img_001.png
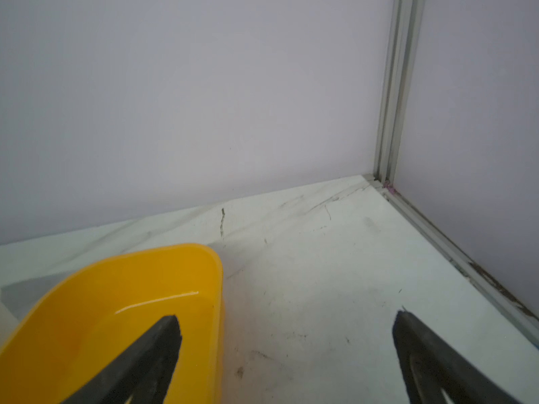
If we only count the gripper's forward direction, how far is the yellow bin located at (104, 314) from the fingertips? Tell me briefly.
About 10.2 cm.
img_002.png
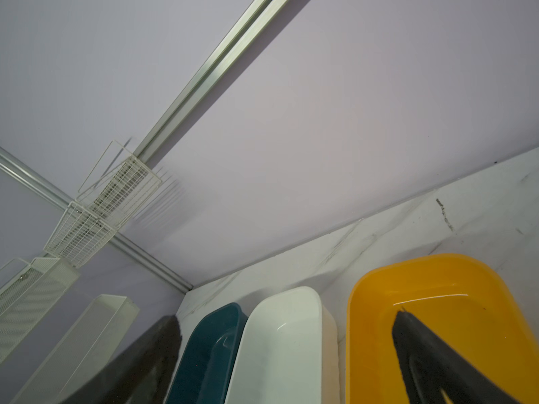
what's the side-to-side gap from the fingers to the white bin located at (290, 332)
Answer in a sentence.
It comes to 1.4 cm right.
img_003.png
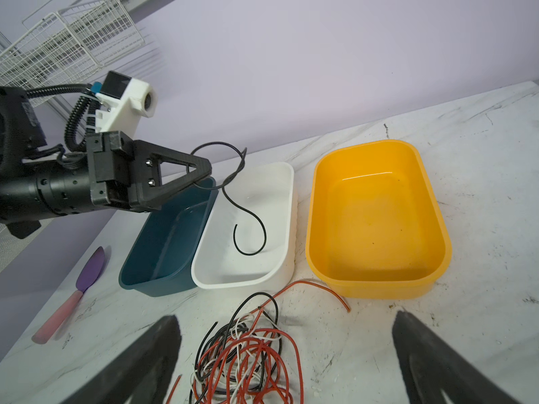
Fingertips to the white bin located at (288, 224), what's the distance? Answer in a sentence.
The gap is 24.7 cm.
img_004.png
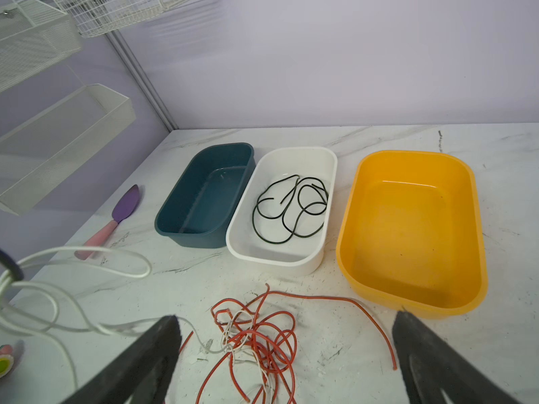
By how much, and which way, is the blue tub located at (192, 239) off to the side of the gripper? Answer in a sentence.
My estimate is 15.7 cm left.
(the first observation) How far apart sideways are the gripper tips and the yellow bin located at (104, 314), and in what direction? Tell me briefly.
18.8 cm left or so.
